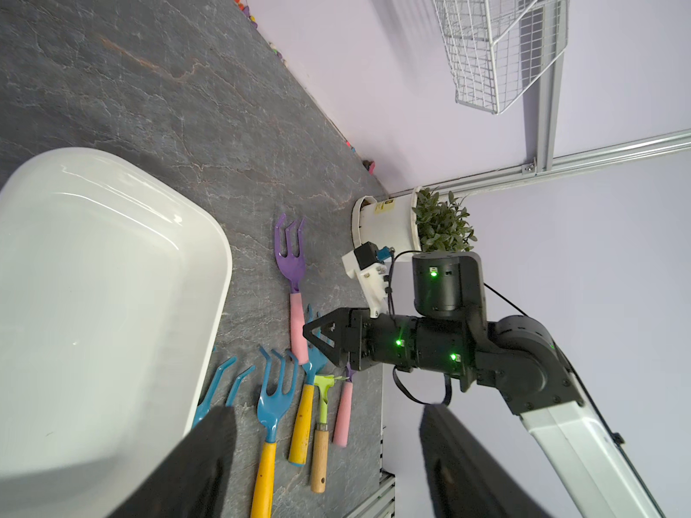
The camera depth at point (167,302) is 28.0 centimetres.
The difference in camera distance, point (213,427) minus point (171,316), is -19.4 centimetres.
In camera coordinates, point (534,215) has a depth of 74.8 centimetres.
